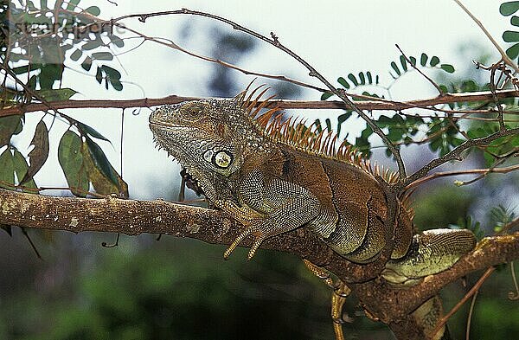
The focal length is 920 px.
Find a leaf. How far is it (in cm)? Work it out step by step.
Pixel: (73, 163)
Edges: (67, 131), (80, 195)
Size in pixels = √((80 - 67)² + (195 - 131)²) = 65 px
Physical size ≈ 7.6 cm
Distance from the camera = focal length × physical size / size in pixels = 920 × 7.6 / 65 = 107.6 cm
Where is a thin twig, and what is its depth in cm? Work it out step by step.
Pixel: (293, 55)
Edges: (122, 16), (405, 167)
Size in pixels = √((405 - 122)² + (167 - 16)²) = 321 px
Physical size ≈ 29.4 cm
Distance from the camera = focal length × physical size / size in pixels = 920 × 29.4 / 321 = 84.3 cm
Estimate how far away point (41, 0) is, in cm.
109.2
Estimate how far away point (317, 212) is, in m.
0.95
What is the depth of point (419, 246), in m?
1.06
